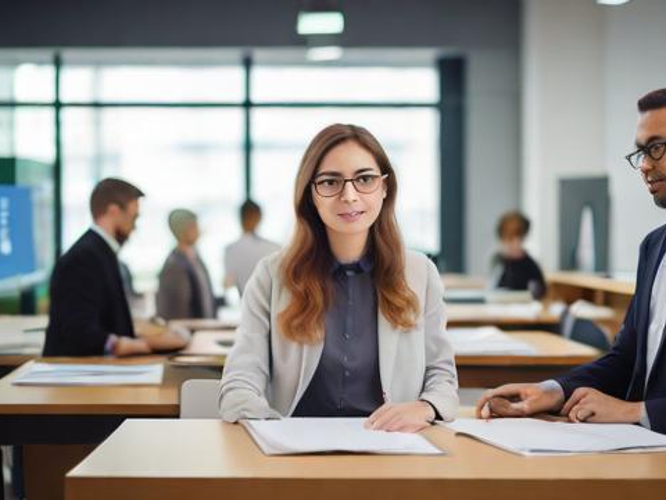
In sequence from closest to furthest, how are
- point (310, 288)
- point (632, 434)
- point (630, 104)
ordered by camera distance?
point (632, 434) < point (310, 288) < point (630, 104)

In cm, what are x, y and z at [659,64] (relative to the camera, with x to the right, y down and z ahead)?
(258, -146, 867)

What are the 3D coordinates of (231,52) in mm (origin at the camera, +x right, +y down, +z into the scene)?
(-1048, -2032, 11344)

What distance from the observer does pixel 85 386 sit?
3.57 m

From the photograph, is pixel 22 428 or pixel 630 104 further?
pixel 630 104

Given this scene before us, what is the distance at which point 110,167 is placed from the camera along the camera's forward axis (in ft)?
37.6

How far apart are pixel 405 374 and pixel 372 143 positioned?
24.0 inches

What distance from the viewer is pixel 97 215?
15.6ft

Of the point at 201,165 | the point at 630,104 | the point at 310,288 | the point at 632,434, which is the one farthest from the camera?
the point at 201,165

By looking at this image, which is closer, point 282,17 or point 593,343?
point 593,343

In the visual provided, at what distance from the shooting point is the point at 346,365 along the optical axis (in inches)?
113

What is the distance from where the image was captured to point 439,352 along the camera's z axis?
2957mm

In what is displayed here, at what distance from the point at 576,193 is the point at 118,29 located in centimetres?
493

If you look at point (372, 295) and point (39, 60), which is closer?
point (372, 295)

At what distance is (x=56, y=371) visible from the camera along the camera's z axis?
3.75 m

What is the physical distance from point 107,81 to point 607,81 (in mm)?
5004

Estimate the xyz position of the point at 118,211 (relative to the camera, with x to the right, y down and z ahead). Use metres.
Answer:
(-0.92, -0.16, 4.74)

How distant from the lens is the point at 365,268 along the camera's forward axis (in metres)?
2.92

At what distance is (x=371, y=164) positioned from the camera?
2.88 metres

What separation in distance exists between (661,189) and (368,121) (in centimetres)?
901

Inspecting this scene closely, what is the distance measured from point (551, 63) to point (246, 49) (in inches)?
121

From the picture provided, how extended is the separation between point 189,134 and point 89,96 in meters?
1.08

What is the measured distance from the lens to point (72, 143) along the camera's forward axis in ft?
37.2
